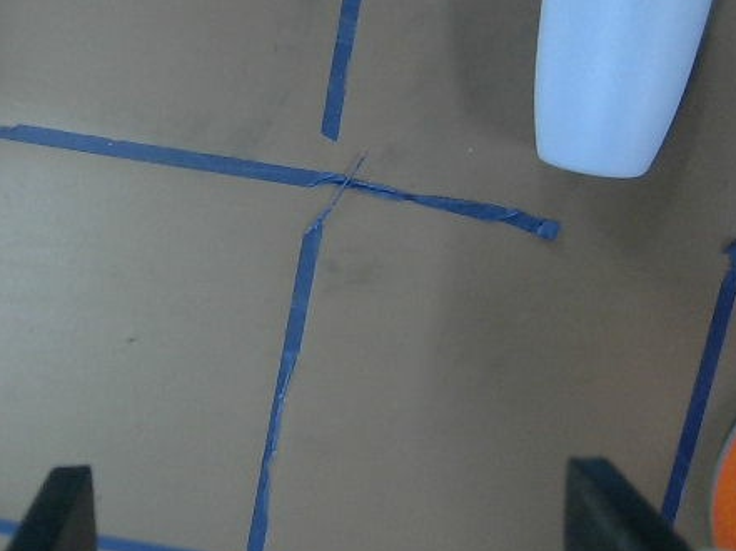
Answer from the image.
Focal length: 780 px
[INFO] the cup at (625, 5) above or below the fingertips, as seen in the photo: above
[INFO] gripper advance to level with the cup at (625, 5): 21.4 centimetres
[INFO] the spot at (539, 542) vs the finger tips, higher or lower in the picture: lower
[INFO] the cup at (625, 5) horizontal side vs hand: right
